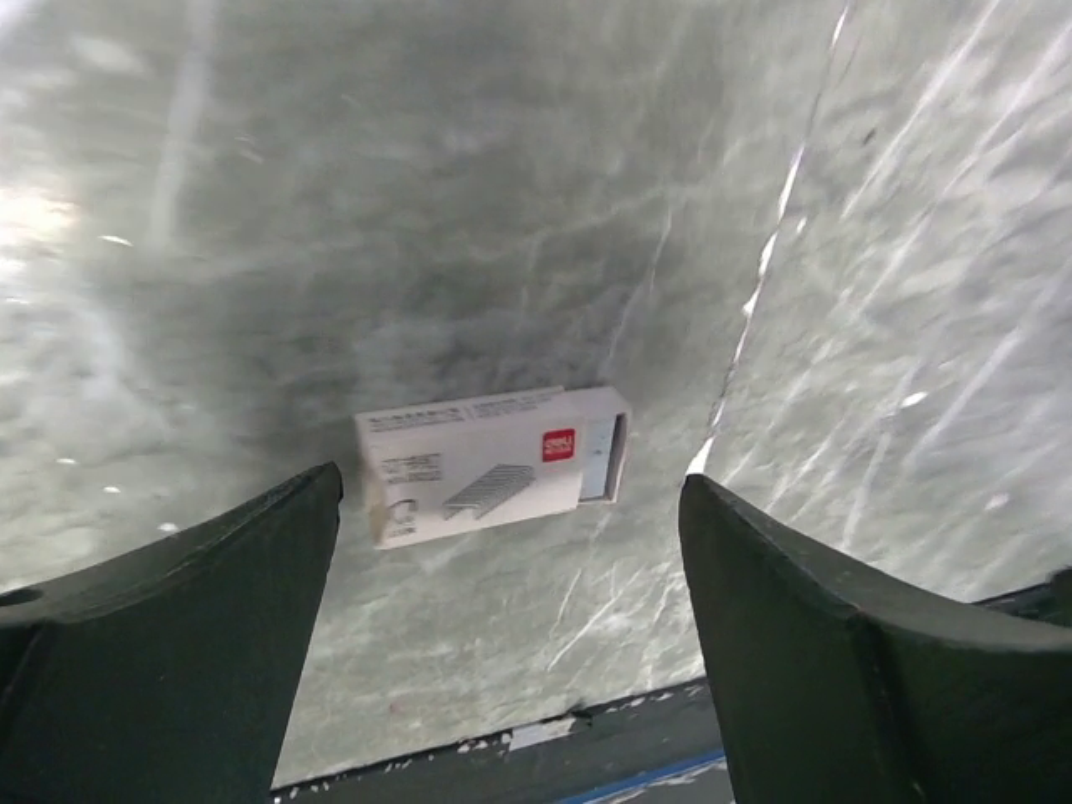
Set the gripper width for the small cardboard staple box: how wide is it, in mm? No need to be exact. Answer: roughly 32 mm
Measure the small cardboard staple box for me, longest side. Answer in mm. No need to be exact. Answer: Approximately 67 mm.
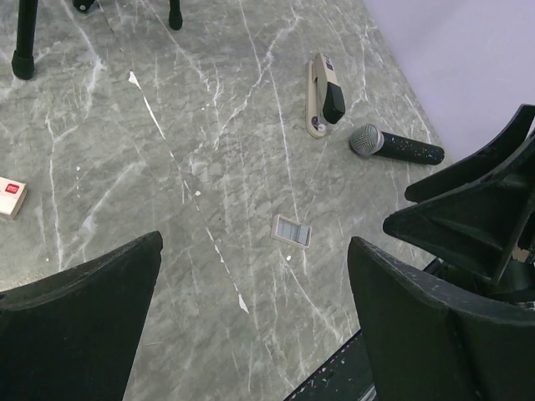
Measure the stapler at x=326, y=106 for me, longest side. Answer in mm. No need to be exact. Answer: Approximately 137 mm.
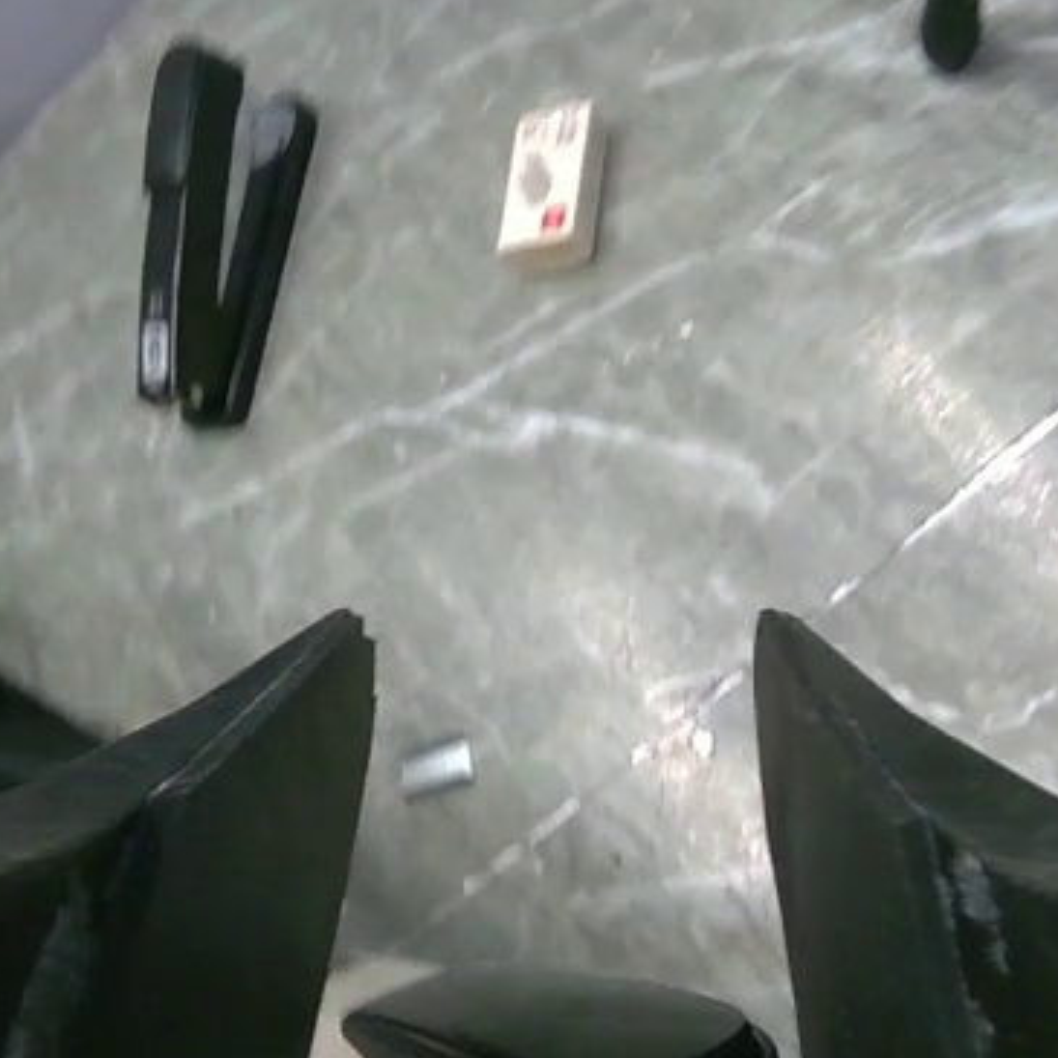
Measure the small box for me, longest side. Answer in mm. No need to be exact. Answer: Approximately 58 mm.
